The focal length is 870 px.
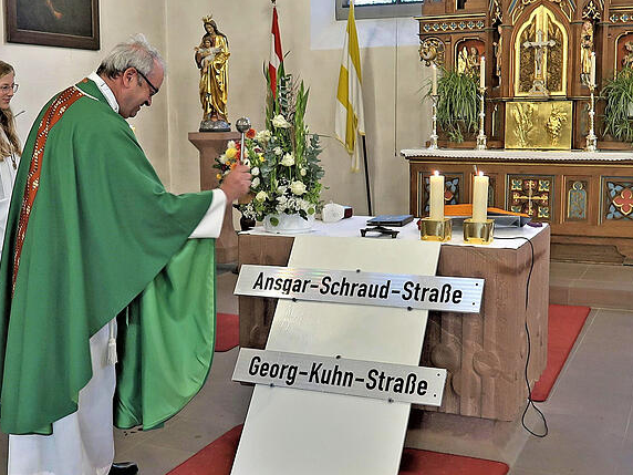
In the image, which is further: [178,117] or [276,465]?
[178,117]

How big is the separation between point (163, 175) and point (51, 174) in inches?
318

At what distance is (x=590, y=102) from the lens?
26.5 feet

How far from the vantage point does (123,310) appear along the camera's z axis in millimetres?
3446

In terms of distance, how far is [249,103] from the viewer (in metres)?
10.5

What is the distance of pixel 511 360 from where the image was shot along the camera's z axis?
386 centimetres

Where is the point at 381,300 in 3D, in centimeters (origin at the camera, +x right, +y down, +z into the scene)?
(28, 28, 380)

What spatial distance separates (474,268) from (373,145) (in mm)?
6244

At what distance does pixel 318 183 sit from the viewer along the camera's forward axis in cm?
422

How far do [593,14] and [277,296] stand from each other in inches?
218

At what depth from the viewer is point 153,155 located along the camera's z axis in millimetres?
10888

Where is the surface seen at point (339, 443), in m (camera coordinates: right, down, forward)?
(0.09, 0.84, 3.55)

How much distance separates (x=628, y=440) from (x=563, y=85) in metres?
4.93

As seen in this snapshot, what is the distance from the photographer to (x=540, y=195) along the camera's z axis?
315 inches

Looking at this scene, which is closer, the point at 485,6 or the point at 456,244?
the point at 456,244

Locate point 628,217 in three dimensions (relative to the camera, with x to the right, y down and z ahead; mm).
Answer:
(2750, -176, 7717)

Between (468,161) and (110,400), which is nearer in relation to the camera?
(110,400)

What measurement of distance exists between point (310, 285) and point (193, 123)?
7411 mm

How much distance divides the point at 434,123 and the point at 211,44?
246 cm

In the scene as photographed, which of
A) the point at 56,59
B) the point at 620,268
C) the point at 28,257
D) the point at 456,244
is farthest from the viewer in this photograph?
the point at 56,59

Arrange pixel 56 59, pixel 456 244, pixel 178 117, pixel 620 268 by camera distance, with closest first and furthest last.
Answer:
1. pixel 456 244
2. pixel 620 268
3. pixel 56 59
4. pixel 178 117

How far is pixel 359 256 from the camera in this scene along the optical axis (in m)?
3.95

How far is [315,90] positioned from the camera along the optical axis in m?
10.2
